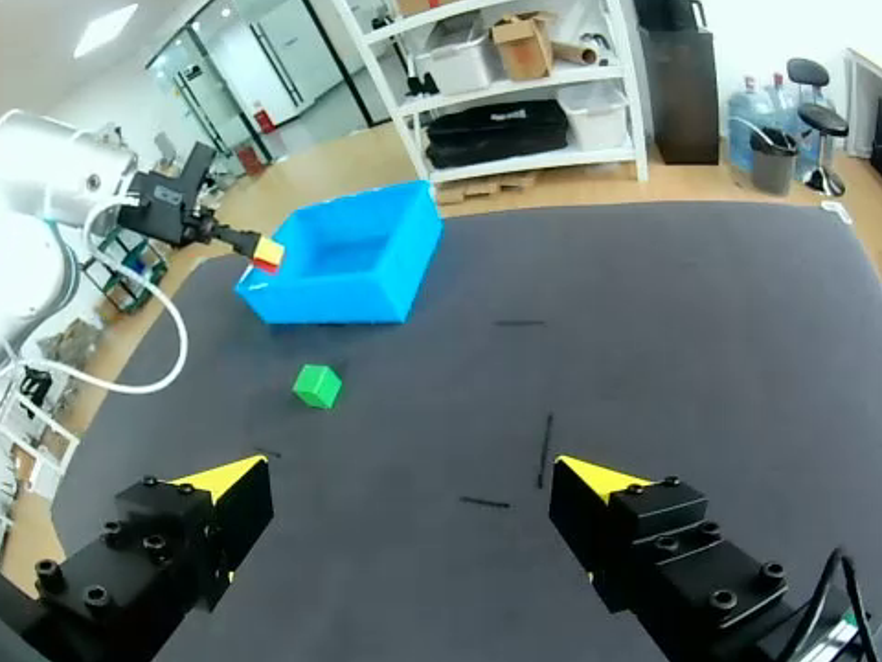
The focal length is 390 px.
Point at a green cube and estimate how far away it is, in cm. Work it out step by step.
Position in the image: (318, 383)
Edge pixels: (296, 375), (339, 397)
Size in the image = sqrt((339 - 296)**2 + (397 - 375)**2) = 48 px
Real size ~ 4.7 cm
Depth = focal length * real size / size in the image = 390 * 4.7 / 48 = 38.2 cm
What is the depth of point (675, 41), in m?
1.056
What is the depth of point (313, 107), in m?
3.567
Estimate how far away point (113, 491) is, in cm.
39.8
